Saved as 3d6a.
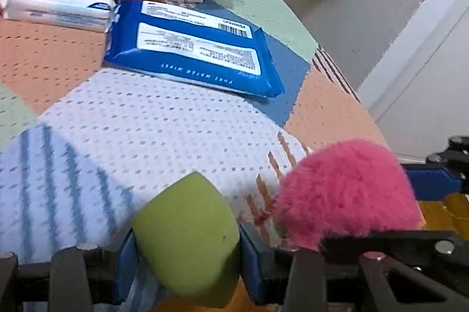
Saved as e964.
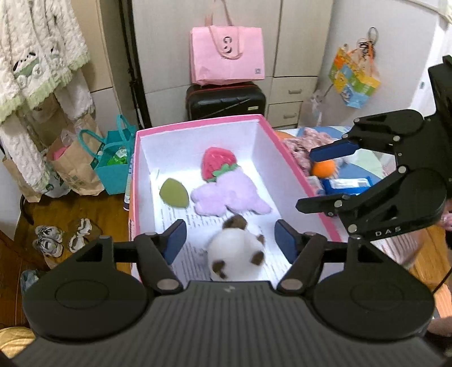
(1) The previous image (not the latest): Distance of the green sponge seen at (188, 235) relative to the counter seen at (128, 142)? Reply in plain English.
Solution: 10.2 centimetres
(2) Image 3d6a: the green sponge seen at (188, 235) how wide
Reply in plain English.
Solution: The green sponge seen at (188, 235): about 3.5 centimetres.
